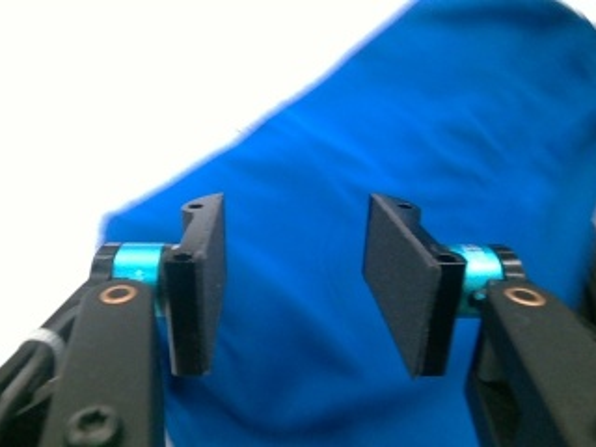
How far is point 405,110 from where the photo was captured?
0.23m

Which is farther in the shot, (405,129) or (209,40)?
(209,40)

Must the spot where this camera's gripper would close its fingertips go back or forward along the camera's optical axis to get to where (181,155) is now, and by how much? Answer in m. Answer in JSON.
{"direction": "forward", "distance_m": 0.091}

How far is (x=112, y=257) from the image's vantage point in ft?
0.26

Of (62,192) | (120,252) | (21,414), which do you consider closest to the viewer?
(21,414)

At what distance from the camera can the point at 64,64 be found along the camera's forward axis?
0.831 feet

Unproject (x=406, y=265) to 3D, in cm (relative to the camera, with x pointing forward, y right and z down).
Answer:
(8.9, 2.3, 0.9)

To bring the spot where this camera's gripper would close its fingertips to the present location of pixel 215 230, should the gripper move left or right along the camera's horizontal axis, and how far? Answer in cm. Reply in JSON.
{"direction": "left", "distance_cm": 1.9}

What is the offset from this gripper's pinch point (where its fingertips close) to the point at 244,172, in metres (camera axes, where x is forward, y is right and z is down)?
(0.080, -0.025, -0.026)

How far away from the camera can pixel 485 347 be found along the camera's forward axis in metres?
0.08

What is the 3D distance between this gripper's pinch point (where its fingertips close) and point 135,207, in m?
0.10

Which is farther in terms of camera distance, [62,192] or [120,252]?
[62,192]

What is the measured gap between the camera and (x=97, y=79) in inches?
9.57

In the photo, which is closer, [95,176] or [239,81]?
[95,176]

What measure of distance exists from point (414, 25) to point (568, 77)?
0.10 meters

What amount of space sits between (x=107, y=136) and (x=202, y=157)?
5.7 centimetres

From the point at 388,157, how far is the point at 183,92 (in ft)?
0.41

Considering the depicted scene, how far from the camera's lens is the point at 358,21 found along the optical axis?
292 mm

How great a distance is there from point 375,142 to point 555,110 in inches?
4.53

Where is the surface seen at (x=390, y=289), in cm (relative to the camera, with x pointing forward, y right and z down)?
(9.9, 2.2, 1.6)

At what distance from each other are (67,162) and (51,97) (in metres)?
0.06

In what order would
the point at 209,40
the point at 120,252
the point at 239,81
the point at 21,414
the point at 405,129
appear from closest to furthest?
1. the point at 21,414
2. the point at 120,252
3. the point at 405,129
4. the point at 239,81
5. the point at 209,40

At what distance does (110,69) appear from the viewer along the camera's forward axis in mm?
250

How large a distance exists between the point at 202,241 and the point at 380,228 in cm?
4.6

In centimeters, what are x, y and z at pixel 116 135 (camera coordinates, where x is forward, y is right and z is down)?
(21.1, -9.9, -4.8)

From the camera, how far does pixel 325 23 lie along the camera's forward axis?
29.0cm

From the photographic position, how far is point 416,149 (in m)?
0.21
